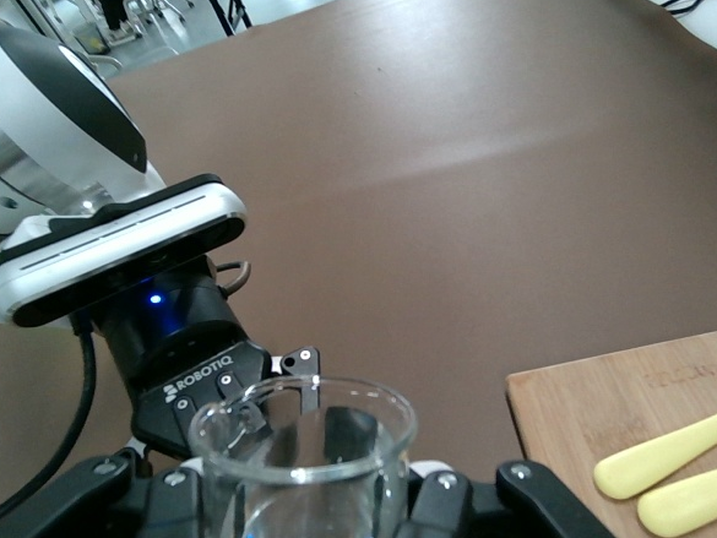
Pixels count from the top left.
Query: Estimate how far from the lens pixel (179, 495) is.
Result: That's 4.1 in.
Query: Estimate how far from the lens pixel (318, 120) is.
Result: That's 28.3 in.
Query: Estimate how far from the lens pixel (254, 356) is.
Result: That's 8.5 in.
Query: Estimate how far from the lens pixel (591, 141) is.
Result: That's 19.8 in.
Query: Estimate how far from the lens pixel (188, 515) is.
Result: That's 3.9 in.
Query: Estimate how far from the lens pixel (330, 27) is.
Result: That's 39.3 in.
